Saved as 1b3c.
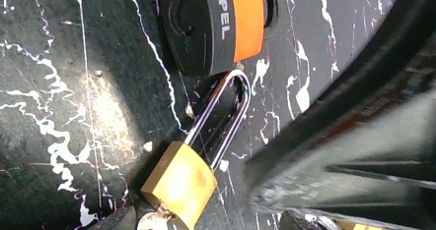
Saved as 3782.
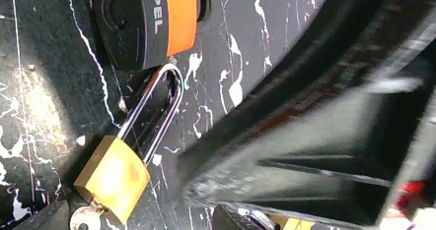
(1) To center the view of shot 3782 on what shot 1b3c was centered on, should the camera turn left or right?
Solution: left
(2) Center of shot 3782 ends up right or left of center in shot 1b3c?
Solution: right
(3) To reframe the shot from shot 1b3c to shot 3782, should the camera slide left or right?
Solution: right
